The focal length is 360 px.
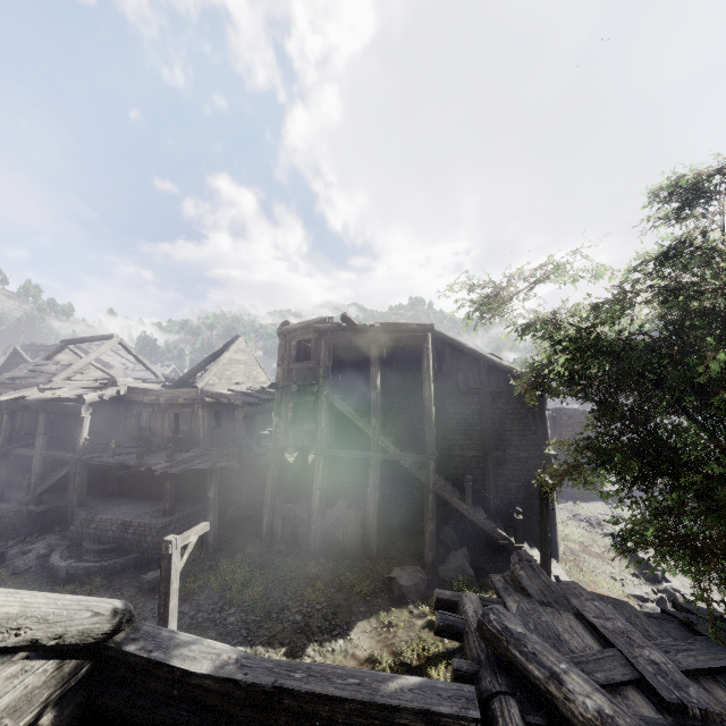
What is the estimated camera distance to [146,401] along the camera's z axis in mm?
18938

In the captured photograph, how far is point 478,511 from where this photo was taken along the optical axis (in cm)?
1520

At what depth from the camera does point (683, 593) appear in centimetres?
1373

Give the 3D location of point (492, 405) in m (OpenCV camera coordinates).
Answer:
(6.05, 1.98, 16.92)

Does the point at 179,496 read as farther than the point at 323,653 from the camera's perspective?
Yes

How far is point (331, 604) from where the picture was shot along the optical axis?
41.2 ft

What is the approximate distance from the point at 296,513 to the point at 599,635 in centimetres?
1295

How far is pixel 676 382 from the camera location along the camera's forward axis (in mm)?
7395

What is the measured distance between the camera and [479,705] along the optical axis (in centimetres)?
364

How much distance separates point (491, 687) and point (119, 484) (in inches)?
820

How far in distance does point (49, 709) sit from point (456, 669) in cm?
414

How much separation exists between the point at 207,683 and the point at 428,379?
12683mm

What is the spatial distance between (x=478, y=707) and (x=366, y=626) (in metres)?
9.82

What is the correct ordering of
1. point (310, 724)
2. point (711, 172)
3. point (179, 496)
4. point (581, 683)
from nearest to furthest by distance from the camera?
1. point (581, 683)
2. point (310, 724)
3. point (711, 172)
4. point (179, 496)

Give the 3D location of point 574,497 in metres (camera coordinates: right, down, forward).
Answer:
(14.35, 9.12, 24.62)

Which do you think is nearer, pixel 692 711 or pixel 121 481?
pixel 692 711

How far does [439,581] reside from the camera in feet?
45.0

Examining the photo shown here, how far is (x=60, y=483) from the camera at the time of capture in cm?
1850

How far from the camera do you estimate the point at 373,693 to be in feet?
11.7

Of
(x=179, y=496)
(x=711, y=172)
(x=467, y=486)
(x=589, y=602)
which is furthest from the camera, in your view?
(x=179, y=496)

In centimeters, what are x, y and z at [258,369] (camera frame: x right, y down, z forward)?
(-713, 42, 2467)

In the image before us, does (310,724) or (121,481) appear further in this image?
(121,481)

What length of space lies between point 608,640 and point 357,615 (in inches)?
377
